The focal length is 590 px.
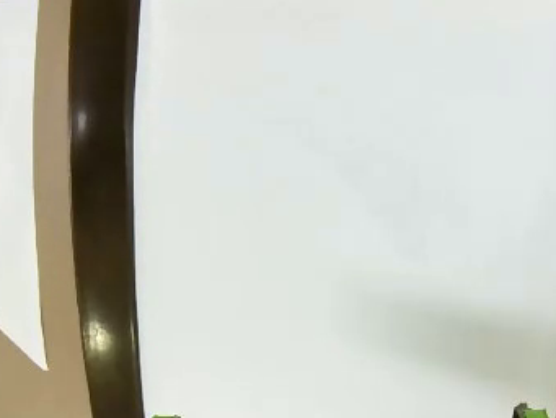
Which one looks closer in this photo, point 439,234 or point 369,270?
point 439,234

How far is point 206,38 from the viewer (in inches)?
10.27

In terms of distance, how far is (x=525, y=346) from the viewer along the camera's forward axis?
17.9cm

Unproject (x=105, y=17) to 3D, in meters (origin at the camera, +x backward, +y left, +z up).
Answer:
(-0.296, 0.094, 0.102)

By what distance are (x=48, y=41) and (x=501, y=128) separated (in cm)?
31.5

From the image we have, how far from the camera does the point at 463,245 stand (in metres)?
0.190

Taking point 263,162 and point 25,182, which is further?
point 25,182

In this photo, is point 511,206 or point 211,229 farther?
point 211,229

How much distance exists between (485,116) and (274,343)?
0.449ft

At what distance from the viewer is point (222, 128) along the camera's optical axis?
0.261 metres

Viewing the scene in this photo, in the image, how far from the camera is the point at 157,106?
290 mm

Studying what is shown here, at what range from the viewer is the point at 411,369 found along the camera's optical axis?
211 millimetres

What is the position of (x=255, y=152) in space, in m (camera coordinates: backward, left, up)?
(-0.249, 0.010, 0.024)

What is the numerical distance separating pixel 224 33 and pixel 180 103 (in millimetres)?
43

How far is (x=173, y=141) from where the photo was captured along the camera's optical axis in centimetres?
28.5

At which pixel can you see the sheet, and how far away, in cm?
(357, 213), 21.7 cm

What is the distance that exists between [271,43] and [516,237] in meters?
0.124

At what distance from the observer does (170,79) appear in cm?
28.1
